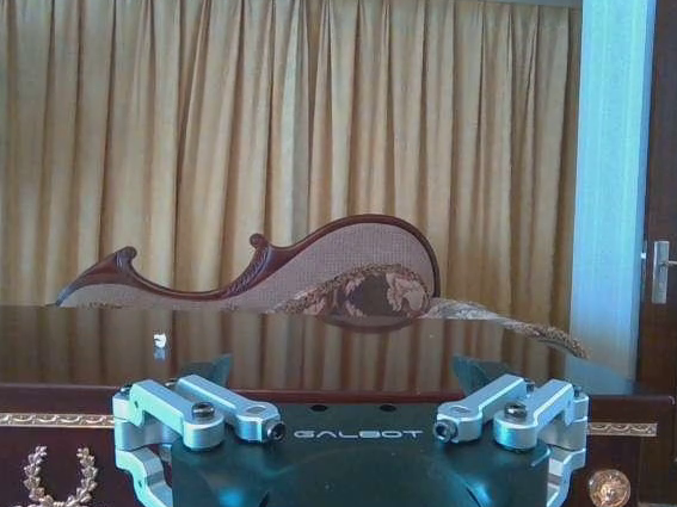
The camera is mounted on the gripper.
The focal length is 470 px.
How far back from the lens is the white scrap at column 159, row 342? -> 0.57 meters
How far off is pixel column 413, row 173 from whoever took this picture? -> 2.67 meters
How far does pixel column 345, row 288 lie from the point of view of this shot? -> 1.80 meters
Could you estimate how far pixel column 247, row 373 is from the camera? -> 0.48 meters
